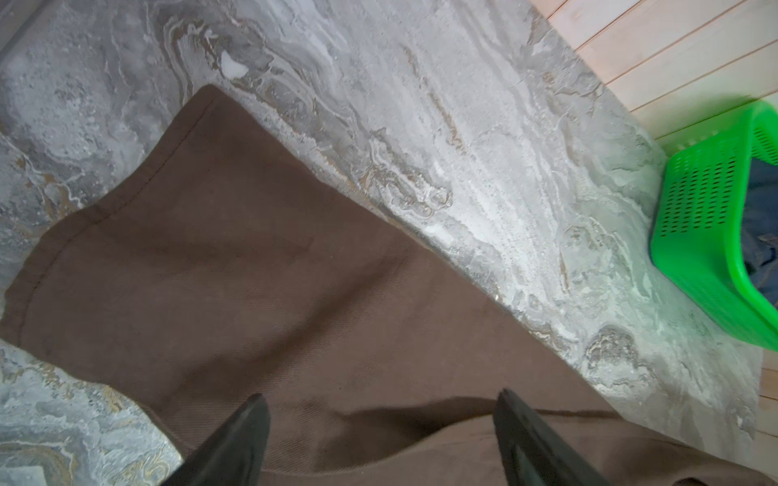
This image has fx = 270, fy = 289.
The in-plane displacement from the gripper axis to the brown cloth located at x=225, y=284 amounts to 117 mm to the left and 28 mm down.
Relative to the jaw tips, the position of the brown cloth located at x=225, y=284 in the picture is higher.
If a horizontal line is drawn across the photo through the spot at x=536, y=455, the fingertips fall above it.
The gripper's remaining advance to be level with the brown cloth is 117 mm.
